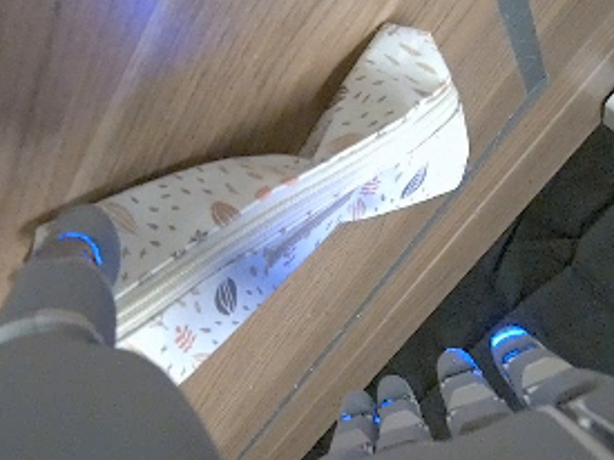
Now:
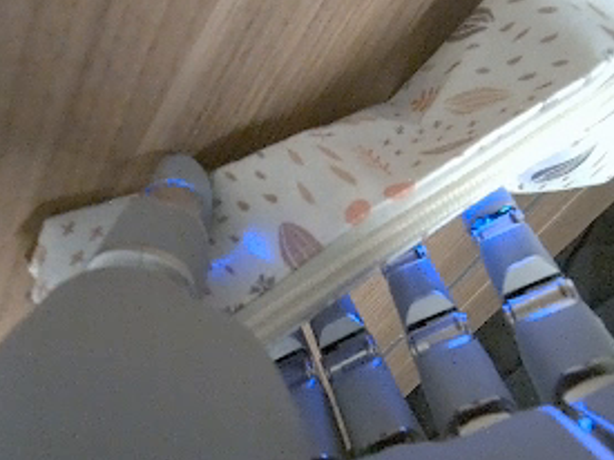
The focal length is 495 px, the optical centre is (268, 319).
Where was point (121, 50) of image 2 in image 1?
[45, 133]
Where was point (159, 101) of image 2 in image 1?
[78, 163]
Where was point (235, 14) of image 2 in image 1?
[127, 100]
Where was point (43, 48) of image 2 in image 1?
out of view
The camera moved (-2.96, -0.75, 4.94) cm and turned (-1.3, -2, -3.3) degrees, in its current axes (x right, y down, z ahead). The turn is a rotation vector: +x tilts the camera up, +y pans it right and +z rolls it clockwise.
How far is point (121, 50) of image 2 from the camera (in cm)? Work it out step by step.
In image 1: (45, 133)
Lens distortion: small, but non-square pixels can throw off triangulation
Depth by eye ~ 10.7 cm
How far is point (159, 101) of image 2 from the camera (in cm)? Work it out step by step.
In image 1: (78, 163)
Lens distortion: small, but non-square pixels can throw off triangulation
Depth by eye ~ 12.3 cm
